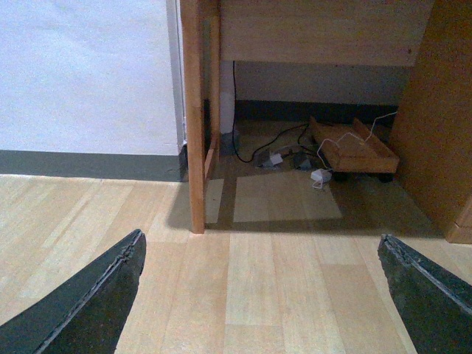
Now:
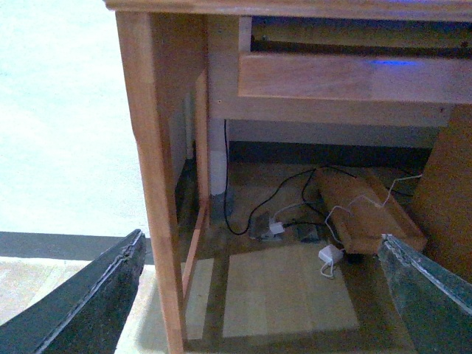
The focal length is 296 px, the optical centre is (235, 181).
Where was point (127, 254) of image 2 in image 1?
on the gripper
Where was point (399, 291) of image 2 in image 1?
on the gripper
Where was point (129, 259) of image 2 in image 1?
on the gripper
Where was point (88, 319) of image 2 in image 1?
on the gripper
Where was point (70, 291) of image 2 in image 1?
on the gripper
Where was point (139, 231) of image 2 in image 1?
on the gripper
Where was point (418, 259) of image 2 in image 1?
on the gripper
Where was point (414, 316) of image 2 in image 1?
on the gripper
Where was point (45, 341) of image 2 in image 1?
on the gripper
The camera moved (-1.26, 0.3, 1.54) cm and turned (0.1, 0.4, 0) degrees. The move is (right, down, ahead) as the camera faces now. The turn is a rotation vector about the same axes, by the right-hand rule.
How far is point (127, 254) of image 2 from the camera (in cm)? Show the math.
Same point in image 1: it moves with the camera, so can't triangulate
Depth ≈ 8.6 cm
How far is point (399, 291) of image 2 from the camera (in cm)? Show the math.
Same point in image 1: it moves with the camera, so can't triangulate
Depth ≈ 9.0 cm
